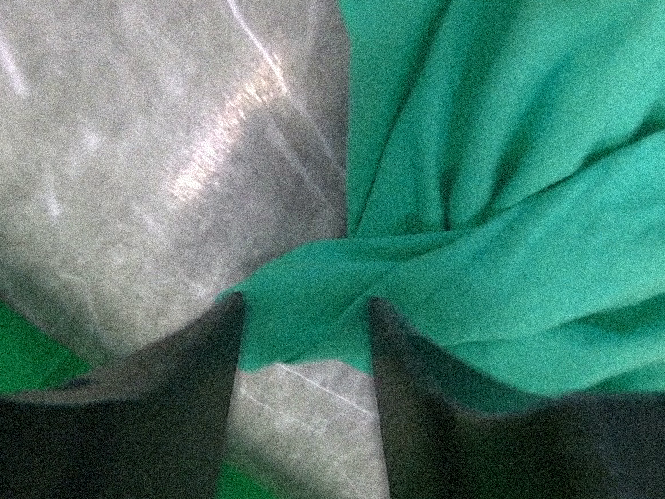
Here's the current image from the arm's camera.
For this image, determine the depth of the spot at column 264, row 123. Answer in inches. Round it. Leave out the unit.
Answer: 6
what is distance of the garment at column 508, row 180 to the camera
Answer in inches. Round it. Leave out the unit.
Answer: 5
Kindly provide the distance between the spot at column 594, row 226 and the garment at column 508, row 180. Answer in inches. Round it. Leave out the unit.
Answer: 1
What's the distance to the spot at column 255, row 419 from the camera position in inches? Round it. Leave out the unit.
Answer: 8
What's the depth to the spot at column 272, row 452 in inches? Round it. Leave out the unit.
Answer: 8
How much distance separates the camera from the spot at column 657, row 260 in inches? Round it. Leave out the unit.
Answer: 5
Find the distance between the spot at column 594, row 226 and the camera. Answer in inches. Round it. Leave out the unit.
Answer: 5
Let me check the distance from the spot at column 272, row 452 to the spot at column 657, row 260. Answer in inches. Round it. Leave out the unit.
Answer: 7
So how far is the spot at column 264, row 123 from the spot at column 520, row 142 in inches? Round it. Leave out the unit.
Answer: 3
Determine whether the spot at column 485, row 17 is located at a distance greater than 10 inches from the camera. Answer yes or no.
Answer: No
